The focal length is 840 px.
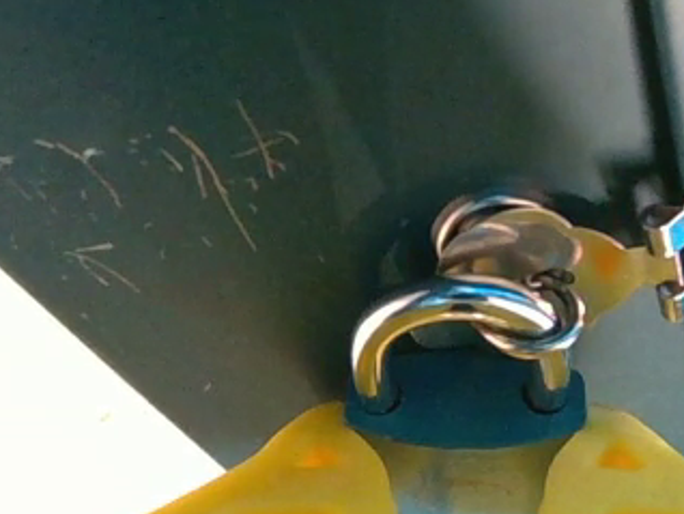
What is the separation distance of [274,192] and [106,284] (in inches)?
0.80

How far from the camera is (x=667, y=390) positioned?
10.1cm

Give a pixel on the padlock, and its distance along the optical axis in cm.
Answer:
(459, 401), 8.4 cm

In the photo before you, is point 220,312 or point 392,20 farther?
point 220,312

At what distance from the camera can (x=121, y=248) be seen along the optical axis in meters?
0.080

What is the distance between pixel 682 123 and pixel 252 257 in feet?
0.134

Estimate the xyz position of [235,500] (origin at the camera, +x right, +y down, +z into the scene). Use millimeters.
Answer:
(-9, 21, 76)

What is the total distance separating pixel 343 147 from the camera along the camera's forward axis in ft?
0.230

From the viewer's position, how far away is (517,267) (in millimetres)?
76

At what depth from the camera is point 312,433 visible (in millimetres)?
87

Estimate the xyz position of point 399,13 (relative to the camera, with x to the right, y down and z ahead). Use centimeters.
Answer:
(0.4, -1.8, 6.1)

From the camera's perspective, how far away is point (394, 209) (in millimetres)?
75

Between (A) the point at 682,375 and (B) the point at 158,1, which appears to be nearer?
(B) the point at 158,1

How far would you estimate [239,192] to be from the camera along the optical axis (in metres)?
0.074

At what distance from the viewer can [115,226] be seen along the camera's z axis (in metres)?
0.078

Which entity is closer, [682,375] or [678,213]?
[678,213]

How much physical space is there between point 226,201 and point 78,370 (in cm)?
12.6
